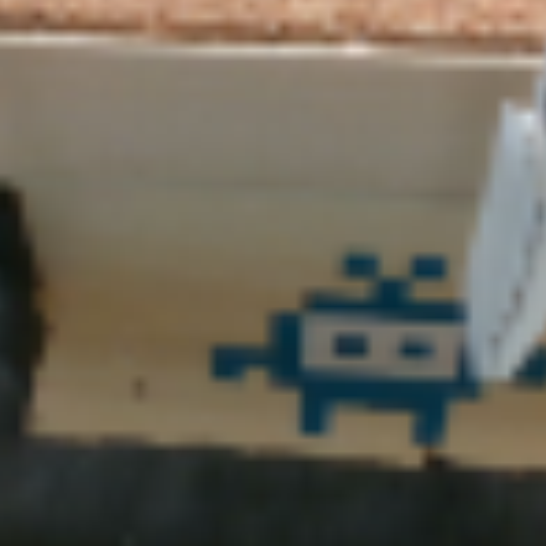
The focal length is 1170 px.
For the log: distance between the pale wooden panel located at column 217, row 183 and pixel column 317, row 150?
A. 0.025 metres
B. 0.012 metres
A
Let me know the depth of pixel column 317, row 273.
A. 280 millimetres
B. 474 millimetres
A
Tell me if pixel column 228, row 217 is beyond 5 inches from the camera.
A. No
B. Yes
B
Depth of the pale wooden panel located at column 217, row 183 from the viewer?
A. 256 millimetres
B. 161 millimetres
A
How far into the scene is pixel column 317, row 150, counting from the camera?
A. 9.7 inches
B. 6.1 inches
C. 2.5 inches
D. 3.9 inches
A
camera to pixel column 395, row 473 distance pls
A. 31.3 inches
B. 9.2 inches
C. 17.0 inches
B
